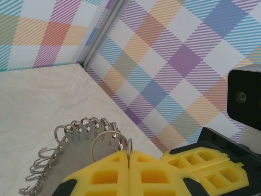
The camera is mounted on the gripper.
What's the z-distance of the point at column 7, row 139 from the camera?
The camera is 367 mm from the point at column 7, row 139.
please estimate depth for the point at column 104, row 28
Depth: 696 mm.
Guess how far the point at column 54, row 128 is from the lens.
It's roughly 458 mm from the lens.
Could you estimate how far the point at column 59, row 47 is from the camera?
Its depth is about 614 mm.
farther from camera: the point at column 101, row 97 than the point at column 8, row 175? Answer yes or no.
Yes.
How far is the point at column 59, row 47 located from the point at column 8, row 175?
Approximately 446 mm.
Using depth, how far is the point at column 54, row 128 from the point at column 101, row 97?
Straight line: 253 mm.
